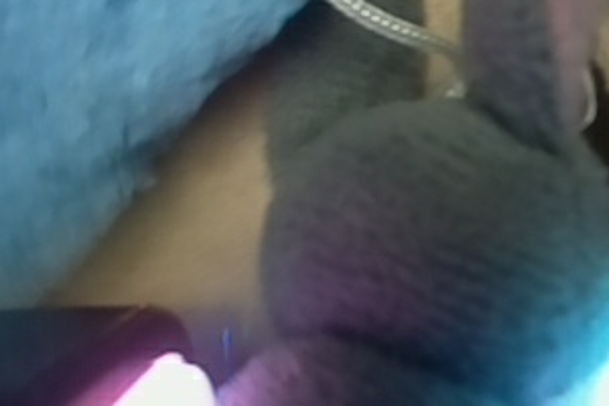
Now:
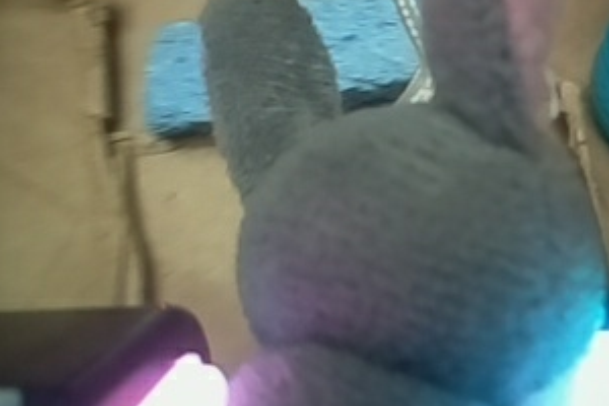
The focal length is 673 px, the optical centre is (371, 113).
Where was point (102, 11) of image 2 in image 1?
out of view
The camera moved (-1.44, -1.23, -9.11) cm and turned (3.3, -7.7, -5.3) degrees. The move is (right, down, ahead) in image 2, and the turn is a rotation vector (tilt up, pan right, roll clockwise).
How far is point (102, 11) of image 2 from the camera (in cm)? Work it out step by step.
In image 1: out of view, so can't triangulate
Depth by eye ≈ 17.1 cm
